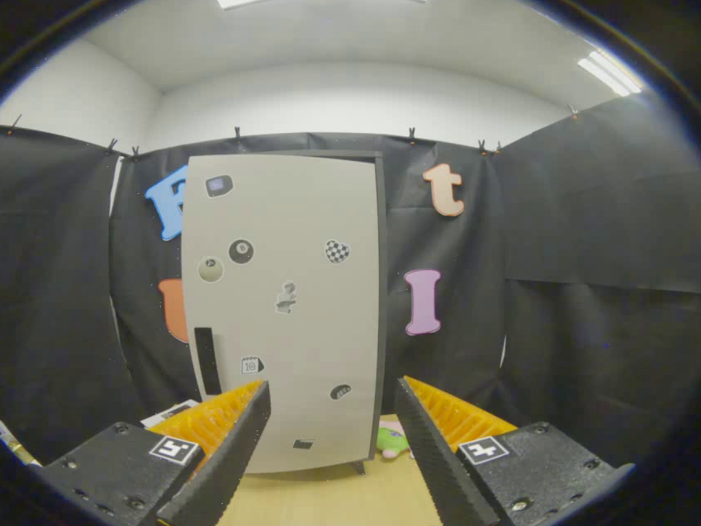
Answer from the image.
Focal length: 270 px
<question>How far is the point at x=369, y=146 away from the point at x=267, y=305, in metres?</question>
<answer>1.10 meters.</answer>
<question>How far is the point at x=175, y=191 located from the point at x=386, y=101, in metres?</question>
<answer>1.24 meters.</answer>
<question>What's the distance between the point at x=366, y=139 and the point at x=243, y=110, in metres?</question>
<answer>0.73 meters.</answer>
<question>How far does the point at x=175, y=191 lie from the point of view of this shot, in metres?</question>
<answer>1.01 meters.</answer>
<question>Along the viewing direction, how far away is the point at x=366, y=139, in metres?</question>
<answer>1.22 meters.</answer>
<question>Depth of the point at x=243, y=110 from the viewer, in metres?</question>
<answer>1.22 meters.</answer>
